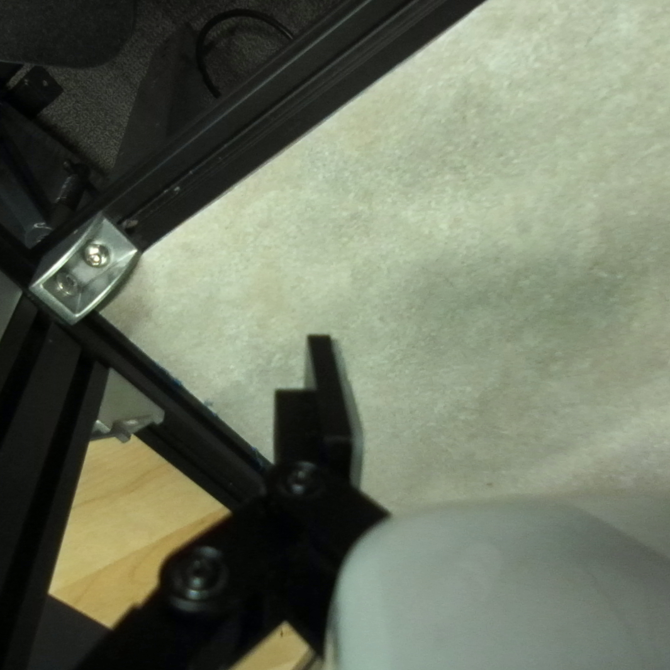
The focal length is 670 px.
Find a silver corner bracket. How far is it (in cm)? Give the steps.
Pixel: (85, 265)
Endpoints: (47, 305), (121, 231)
Size in the image = √((121 - 47)² + (305 - 231)²) = 105 px
Physical size ≈ 3.5 cm
Depth = focal length · physical size / size in the image = 670 · 3.5 / 105 = 22.3 cm
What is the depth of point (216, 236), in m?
0.228
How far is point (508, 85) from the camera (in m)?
0.198
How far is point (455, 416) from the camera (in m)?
0.282
